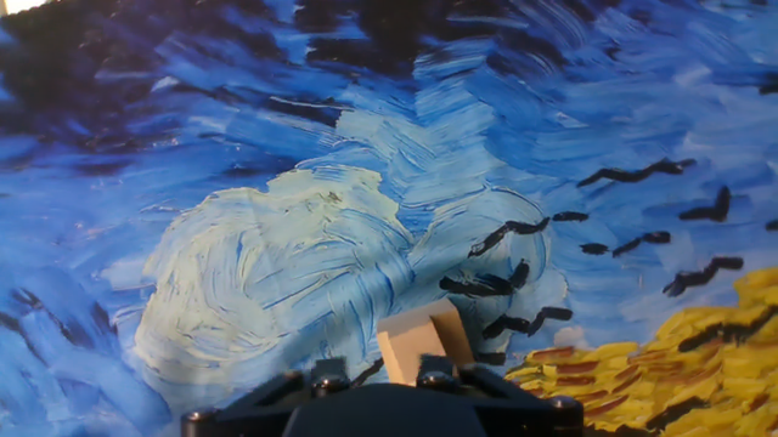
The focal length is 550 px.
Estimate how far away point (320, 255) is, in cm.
42.6
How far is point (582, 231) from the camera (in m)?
0.436
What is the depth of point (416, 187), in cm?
43.2
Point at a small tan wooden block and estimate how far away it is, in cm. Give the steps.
Pixel: (422, 331)
Edge pixels: (383, 357), (464, 330)
Apparent span = sqrt((464 - 383)^2 + (357 - 330)^2) = 85 px
Real span ≈ 5.8 cm
Depth = focal length * real span / apparent span = 550 * 5.8 / 85 = 37.5 cm
